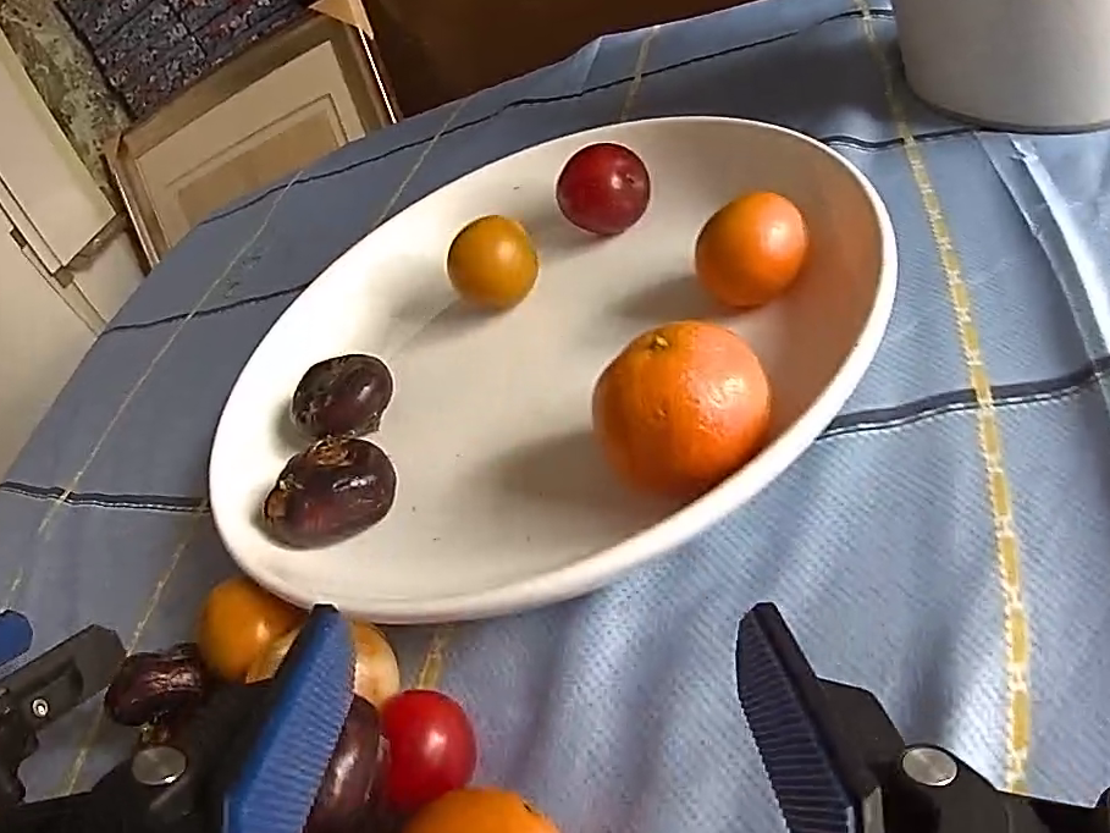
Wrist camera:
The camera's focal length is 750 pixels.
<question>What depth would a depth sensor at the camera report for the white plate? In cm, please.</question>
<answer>Relative to the camera, the white plate sits at a depth of 22.8 cm.</answer>
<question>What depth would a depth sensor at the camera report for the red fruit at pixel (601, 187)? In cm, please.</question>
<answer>Relative to the camera, the red fruit at pixel (601, 187) sits at a depth of 29.8 cm.</answer>
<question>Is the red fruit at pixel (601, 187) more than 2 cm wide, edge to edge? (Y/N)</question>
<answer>Y</answer>
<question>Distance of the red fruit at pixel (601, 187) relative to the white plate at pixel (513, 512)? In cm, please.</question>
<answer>The white plate at pixel (513, 512) and the red fruit at pixel (601, 187) sit about 14.6 cm from each other.</answer>
